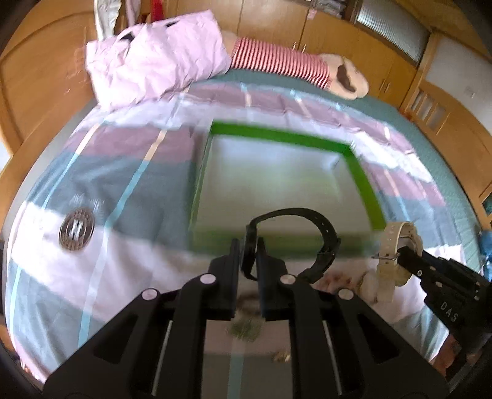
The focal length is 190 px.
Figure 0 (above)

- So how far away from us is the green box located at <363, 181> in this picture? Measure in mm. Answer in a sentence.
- The green box located at <363, 181> lies at roughly 291 mm from the camera.
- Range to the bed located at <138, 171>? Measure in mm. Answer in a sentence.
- The camera depth at the bed located at <138, 171> is 303 mm.
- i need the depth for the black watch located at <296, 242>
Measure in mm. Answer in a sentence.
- The camera is separated from the black watch located at <296, 242> by 222 mm.
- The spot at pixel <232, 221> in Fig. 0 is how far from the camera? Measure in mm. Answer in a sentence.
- The camera is separated from the spot at pixel <232, 221> in Fig. 0 by 276 mm.
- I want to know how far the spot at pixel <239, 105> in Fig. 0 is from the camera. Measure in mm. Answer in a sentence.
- The estimated depth of the spot at pixel <239, 105> in Fig. 0 from the camera is 504 mm.
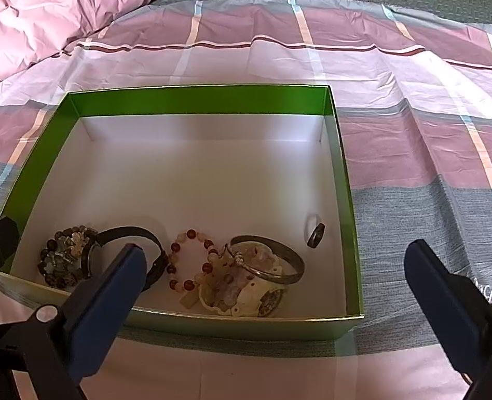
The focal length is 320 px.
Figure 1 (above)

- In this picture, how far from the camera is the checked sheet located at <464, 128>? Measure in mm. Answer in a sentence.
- The distance between the lens and the checked sheet located at <464, 128> is 326 mm.
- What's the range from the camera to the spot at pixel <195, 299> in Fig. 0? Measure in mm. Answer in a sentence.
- The spot at pixel <195, 299> in Fig. 0 sits 64 mm from the camera.
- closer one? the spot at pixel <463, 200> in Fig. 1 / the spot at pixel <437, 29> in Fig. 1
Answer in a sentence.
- From the camera's viewpoint, the closer of the spot at pixel <463, 200> in Fig. 1 and the spot at pixel <437, 29> in Fig. 1 is the spot at pixel <463, 200> in Fig. 1.
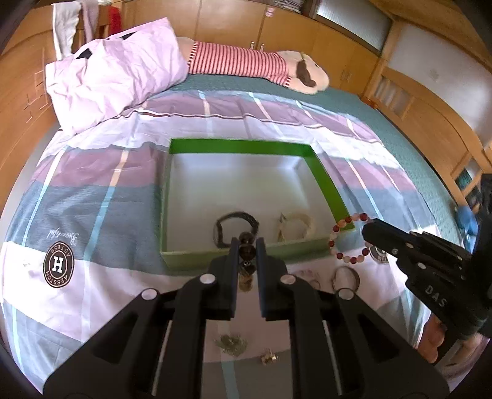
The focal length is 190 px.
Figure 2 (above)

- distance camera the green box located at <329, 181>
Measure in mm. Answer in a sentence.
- The distance from the camera to the green box located at <329, 181> comes out to 317 mm.
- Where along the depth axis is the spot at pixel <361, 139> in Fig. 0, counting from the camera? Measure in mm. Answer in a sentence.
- The spot at pixel <361, 139> in Fig. 0 is at a depth of 515 mm.
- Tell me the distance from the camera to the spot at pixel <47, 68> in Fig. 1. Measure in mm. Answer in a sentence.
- The camera sees the spot at pixel <47, 68> in Fig. 1 at a depth of 473 mm.
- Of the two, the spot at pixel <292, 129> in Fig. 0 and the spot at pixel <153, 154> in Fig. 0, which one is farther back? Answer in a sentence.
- Depth comparison of the spot at pixel <292, 129> in Fig. 0 and the spot at pixel <153, 154> in Fig. 0: the farther is the spot at pixel <292, 129> in Fig. 0.
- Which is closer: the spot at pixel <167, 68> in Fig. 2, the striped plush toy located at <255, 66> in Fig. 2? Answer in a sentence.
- Between the spot at pixel <167, 68> in Fig. 2 and the striped plush toy located at <255, 66> in Fig. 2, the one that comes first in depth is the spot at pixel <167, 68> in Fig. 2.
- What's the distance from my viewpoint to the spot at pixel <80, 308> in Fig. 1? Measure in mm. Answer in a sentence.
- The range from the camera to the spot at pixel <80, 308> in Fig. 1 is 72 mm.
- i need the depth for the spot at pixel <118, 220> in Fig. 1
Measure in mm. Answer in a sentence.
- Along the camera's viewing axis, the spot at pixel <118, 220> in Fig. 1 is 288 mm out.
